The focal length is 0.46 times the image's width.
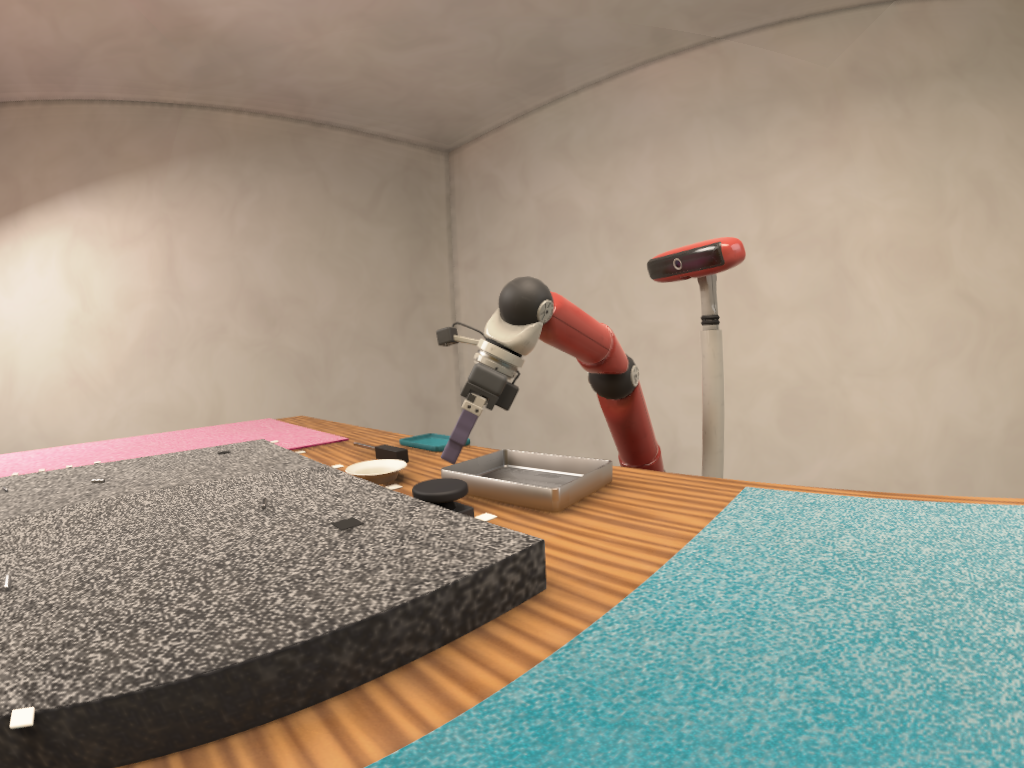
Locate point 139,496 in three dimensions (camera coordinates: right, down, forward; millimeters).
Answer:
(-519, 157, 493)

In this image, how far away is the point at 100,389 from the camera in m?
2.024

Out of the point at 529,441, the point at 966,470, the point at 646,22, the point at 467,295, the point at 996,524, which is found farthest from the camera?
the point at 467,295

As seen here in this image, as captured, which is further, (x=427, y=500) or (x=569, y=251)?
(x=569, y=251)

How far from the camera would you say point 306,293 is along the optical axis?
9.977ft

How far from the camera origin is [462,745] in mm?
195

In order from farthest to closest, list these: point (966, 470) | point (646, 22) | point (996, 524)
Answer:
point (646, 22), point (966, 470), point (996, 524)

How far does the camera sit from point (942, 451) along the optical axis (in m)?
1.595

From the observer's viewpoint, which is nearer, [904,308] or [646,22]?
[904,308]

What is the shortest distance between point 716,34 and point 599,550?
3.011 meters

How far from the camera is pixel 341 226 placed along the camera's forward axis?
3.212 metres

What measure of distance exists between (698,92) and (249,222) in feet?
9.874

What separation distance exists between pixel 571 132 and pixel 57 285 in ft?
11.597

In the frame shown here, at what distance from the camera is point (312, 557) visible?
13.78 inches

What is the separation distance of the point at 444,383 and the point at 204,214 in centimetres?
234.2

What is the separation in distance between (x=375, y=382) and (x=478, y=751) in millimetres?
3437

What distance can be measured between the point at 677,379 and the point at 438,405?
2036 millimetres

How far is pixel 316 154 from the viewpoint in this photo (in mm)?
3011

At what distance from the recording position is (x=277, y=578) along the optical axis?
0.307 metres

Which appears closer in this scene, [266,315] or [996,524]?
[996,524]

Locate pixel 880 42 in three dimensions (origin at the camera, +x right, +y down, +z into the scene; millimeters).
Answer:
(1972, -1827, 1457)

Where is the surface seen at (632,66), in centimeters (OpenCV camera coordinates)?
(80.0, -210.9, 254.0)

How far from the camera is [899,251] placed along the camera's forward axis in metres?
1.678
